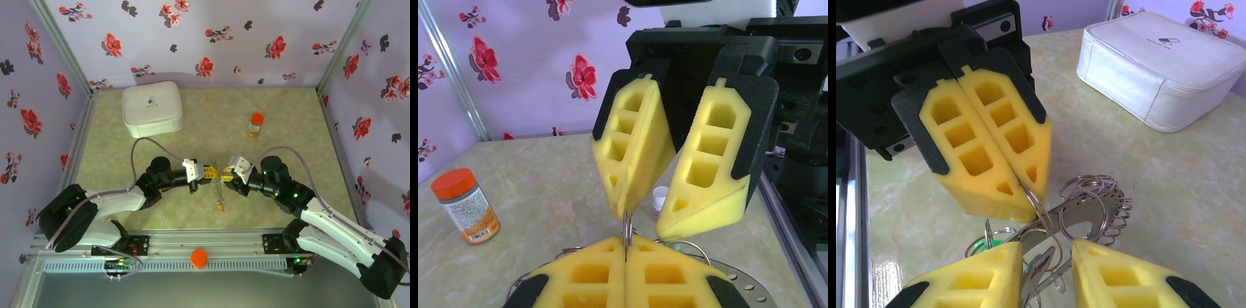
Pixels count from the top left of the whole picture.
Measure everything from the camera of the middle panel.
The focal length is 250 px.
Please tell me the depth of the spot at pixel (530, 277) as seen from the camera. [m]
0.063 m or so.
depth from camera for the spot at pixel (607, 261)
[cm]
7.2 cm or so.
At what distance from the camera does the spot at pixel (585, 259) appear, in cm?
Close to 7.2 cm.
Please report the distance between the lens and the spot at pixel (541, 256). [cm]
The camera is 34.5 cm from the spot at pixel (541, 256).
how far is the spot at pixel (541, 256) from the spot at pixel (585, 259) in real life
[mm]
Straight line: 312 mm.
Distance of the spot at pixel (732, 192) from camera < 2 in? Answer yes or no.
no
